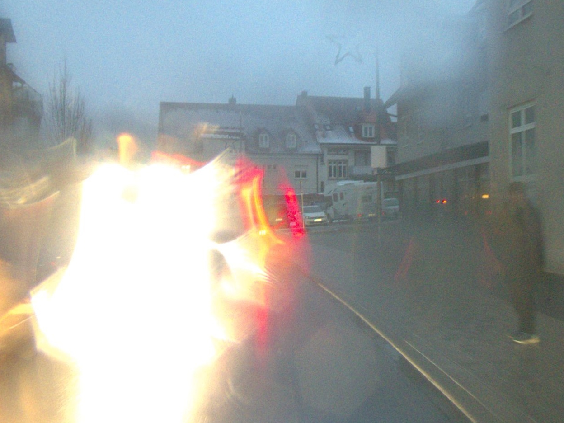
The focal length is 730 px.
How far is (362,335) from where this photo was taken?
9.19 meters

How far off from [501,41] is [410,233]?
57.1 feet

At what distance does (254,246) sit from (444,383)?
1298cm

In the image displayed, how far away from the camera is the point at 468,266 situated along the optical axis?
1825 centimetres

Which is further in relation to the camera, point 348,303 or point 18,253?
point 348,303

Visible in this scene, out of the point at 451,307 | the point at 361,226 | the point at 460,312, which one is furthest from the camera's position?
the point at 361,226

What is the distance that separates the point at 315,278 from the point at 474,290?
461cm

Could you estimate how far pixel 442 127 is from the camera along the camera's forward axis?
1342 inches

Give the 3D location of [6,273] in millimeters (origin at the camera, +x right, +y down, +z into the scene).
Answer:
(-3052, 650, 8196)

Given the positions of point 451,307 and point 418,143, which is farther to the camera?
point 418,143

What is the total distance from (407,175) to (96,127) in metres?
16.5

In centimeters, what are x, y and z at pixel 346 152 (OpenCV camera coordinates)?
(695, -613, 7858)

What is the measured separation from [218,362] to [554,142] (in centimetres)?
1019

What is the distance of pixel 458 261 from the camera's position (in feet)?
63.1

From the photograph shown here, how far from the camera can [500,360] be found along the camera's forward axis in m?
7.15

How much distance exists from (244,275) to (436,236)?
18.3 meters

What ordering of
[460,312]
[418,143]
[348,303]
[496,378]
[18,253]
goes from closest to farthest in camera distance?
[496,378], [18,253], [460,312], [348,303], [418,143]

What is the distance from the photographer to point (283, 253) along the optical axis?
19.4m

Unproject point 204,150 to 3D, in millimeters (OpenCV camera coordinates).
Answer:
(-7675, -5781, 72706)

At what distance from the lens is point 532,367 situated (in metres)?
7.87

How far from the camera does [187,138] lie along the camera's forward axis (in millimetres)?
74019

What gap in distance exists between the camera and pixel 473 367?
271 inches
